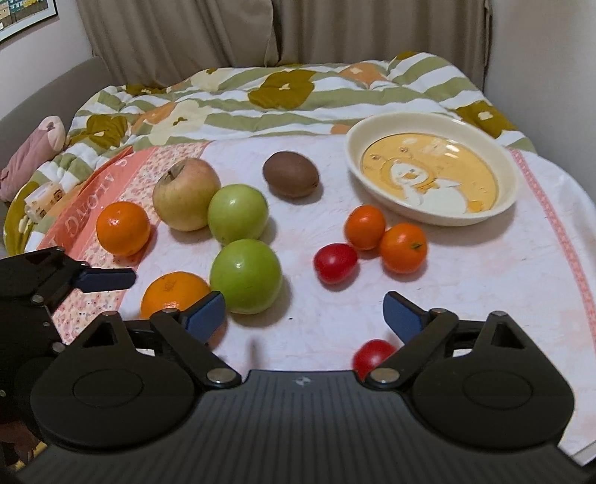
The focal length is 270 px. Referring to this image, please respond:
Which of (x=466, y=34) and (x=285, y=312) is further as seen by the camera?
(x=466, y=34)

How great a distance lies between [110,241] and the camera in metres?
0.22

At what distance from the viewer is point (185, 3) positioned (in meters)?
0.90

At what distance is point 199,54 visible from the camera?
1124mm

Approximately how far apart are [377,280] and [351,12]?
126.8 cm

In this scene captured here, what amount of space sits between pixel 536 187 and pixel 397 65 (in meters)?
0.94

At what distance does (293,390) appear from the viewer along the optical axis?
0.05 meters

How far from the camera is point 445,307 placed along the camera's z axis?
18.2cm

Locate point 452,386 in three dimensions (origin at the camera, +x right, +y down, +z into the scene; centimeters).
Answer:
(3.3, 3.5, 4.7)

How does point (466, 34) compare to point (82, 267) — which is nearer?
point (82, 267)

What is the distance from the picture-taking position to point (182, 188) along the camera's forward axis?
0.732 ft

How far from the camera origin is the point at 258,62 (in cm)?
108.4

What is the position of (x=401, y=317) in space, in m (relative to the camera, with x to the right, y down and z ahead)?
(0.044, 0.039, 0.111)

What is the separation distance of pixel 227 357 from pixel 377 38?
1360mm

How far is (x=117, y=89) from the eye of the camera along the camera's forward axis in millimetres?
1054

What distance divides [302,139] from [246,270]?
23.1 cm

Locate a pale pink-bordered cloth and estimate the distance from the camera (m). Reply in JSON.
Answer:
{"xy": [465, 268], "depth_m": 0.200}

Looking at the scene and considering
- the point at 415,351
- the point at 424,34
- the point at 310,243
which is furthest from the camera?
the point at 424,34
